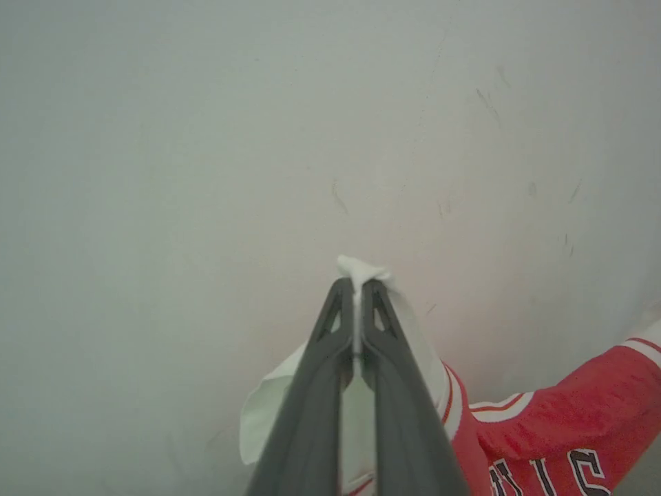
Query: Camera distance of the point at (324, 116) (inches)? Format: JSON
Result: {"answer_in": 9.3}
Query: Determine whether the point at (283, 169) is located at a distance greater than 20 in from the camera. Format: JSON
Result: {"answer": false}
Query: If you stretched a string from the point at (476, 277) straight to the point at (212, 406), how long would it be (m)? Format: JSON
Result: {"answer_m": 0.266}
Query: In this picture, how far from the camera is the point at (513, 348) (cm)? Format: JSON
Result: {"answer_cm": 37.6}
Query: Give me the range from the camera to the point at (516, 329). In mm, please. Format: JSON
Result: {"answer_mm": 365}
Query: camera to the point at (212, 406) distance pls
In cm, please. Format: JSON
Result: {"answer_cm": 30.7}
